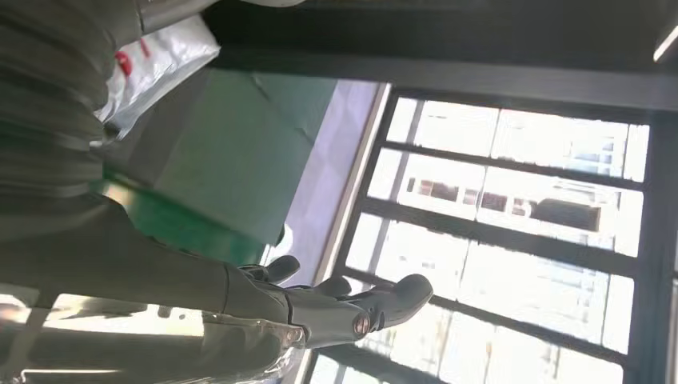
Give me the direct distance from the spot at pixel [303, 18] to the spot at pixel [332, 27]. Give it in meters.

They're about 0.028 meters apart.

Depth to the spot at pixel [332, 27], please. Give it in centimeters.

It's about 27.0 centimeters away.

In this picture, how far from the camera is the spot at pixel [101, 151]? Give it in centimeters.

Somewhere near 29.7 centimeters.

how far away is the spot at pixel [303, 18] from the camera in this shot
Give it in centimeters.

Depth: 28.0 centimeters.

